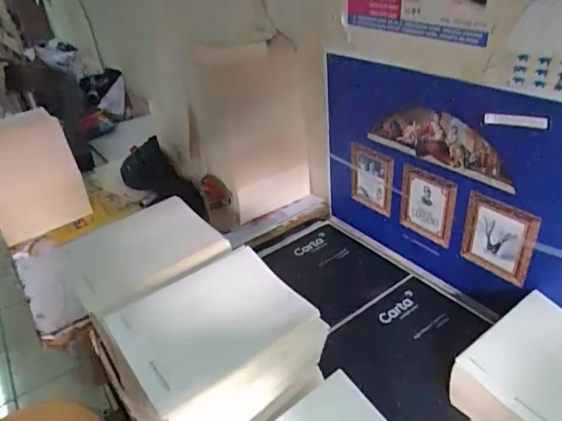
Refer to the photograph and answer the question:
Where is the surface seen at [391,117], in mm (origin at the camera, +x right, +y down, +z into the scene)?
(244, -206, 983)

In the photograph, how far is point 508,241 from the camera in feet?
2.694

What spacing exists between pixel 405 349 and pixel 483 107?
465 millimetres

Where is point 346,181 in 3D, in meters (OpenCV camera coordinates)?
(0.176, -0.078, 1.198)

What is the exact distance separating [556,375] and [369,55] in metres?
0.753

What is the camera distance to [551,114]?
690mm

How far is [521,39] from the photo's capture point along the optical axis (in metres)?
0.681

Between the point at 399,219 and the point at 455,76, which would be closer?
the point at 455,76

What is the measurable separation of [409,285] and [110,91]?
1939mm

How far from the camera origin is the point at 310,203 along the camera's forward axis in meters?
1.256

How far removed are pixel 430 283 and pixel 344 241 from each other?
0.835 feet

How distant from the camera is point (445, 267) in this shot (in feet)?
3.160

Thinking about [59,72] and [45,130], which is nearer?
[45,130]

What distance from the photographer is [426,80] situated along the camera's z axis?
88.3 cm

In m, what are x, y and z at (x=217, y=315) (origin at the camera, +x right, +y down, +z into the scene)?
(-0.082, 0.137, 0.578)

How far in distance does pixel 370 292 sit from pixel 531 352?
14.49 inches

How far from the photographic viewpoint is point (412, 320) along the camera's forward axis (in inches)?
35.55

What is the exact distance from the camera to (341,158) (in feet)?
3.874

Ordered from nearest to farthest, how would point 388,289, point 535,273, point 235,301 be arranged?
point 235,301 → point 535,273 → point 388,289

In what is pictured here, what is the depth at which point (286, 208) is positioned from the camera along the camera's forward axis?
4.103ft

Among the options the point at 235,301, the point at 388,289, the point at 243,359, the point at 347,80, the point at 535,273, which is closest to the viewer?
the point at 243,359

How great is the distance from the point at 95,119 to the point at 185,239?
1573 millimetres

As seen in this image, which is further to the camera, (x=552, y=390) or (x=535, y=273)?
(x=535, y=273)
